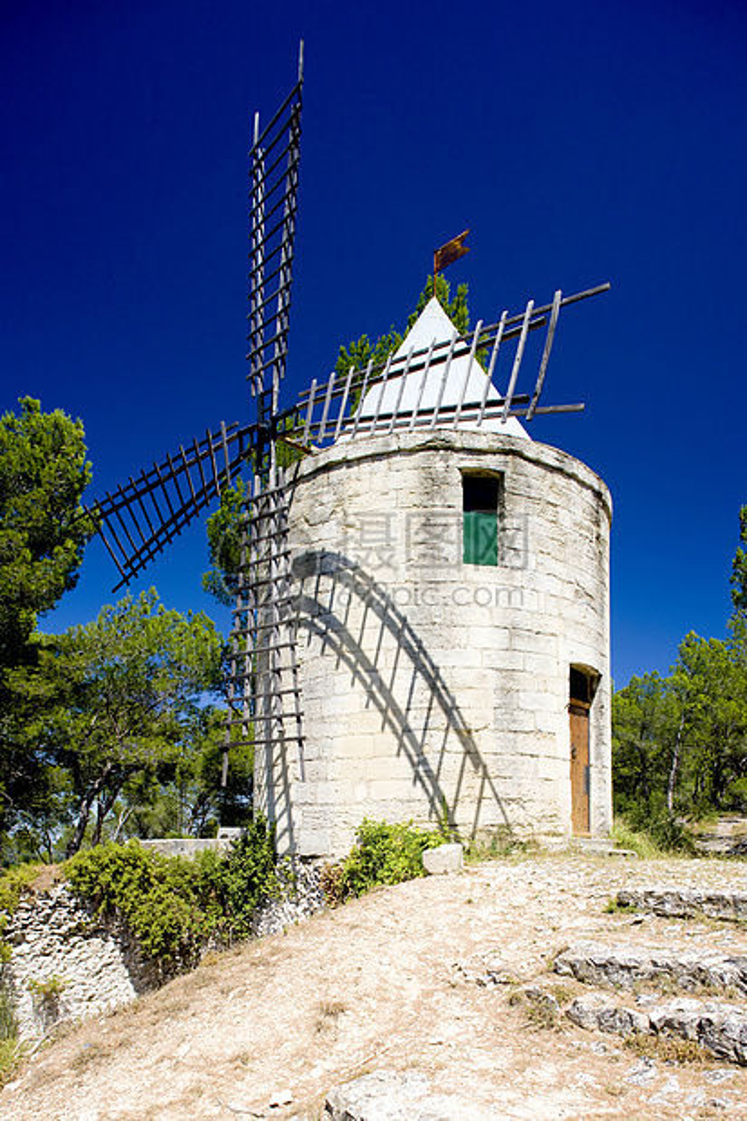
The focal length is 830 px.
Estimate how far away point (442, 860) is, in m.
7.805
